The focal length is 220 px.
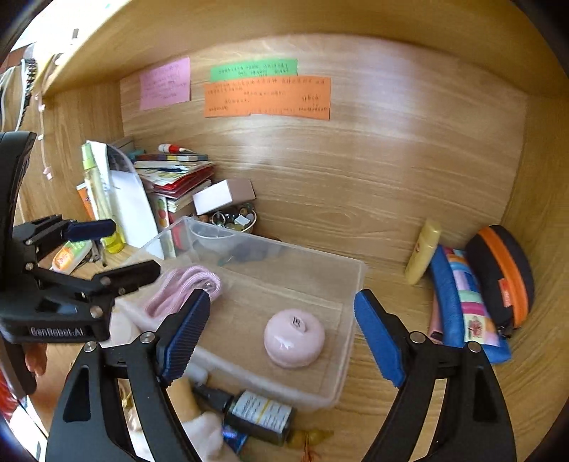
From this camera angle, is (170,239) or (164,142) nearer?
(170,239)

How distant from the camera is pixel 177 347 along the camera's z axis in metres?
0.067

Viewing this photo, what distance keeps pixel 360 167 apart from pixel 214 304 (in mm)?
272

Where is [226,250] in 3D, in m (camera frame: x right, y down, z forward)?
(-0.077, 0.021, 0.303)

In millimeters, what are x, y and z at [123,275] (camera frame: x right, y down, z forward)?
(-97, 24, 107)

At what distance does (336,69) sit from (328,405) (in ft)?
1.151

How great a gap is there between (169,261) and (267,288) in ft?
0.475

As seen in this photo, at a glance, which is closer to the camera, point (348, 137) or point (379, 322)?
point (379, 322)

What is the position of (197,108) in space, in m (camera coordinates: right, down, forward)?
(-0.144, -0.219, 0.312)

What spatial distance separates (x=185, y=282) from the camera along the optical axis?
0.257 metres

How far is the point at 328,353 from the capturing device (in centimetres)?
21.2

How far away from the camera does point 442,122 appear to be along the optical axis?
205 millimetres

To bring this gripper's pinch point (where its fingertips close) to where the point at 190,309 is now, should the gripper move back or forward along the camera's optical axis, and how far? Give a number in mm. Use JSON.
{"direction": "back", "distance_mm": 43}

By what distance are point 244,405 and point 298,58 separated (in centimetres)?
38.9

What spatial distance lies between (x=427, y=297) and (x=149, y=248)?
39.8 centimetres

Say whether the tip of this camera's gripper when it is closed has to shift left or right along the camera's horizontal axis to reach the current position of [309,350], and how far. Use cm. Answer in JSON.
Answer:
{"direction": "right", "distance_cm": 2.5}

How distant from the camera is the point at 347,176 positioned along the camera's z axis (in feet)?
0.985

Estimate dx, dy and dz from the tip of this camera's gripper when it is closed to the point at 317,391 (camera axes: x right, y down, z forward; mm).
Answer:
(34, 117, 45)

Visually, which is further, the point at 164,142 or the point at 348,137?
the point at 164,142

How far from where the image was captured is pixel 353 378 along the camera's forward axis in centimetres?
18.5

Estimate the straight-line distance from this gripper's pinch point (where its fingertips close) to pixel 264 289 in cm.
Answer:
16.8

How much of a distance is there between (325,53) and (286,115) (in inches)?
4.36

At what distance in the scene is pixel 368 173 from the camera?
287 millimetres

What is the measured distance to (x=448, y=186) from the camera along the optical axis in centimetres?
24.6

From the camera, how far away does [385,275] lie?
1.036ft

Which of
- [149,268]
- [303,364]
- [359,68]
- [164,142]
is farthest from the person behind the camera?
[164,142]

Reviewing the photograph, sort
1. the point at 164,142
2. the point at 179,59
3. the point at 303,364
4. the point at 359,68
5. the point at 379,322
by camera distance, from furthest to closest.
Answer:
the point at 164,142
the point at 179,59
the point at 359,68
the point at 303,364
the point at 379,322
